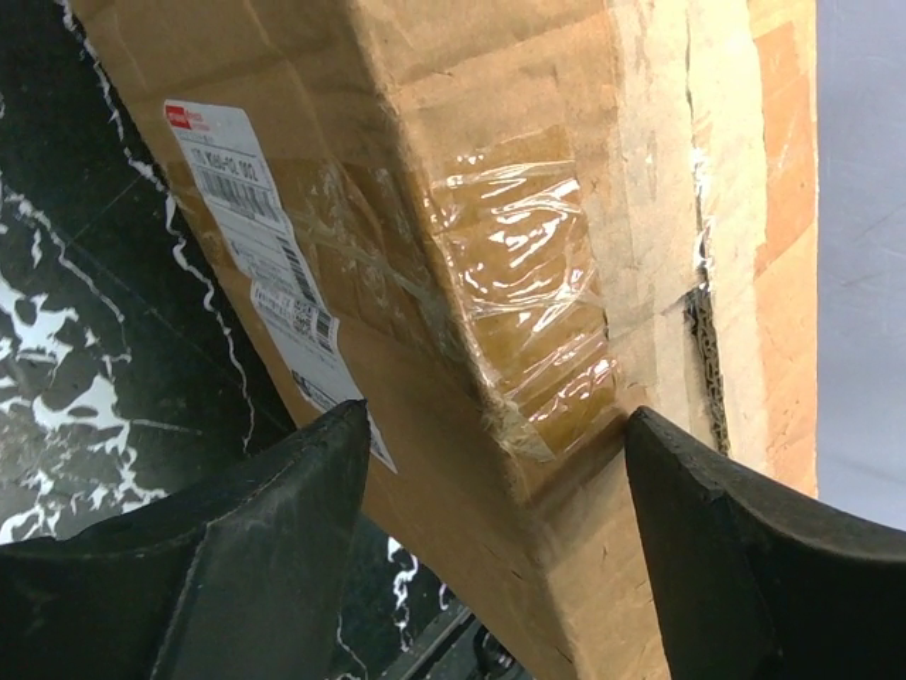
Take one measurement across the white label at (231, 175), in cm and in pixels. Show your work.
True size ≈ 5.1 cm
Opposite edges: (201, 105), (281, 289)
Apparent size = √((281 − 201)² + (289 − 105)²) = 201 px
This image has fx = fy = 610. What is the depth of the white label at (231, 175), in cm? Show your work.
Distance = focal length × true size ÷ apparent size = 610 × 5.1 ÷ 201 = 15.5 cm
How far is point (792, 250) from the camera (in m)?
0.16
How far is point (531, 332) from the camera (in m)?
0.11
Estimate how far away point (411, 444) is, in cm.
15.1
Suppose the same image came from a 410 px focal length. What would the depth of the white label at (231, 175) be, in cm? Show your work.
Distance = focal length × true size ÷ apparent size = 410 × 5.1 ÷ 201 = 10.4 cm
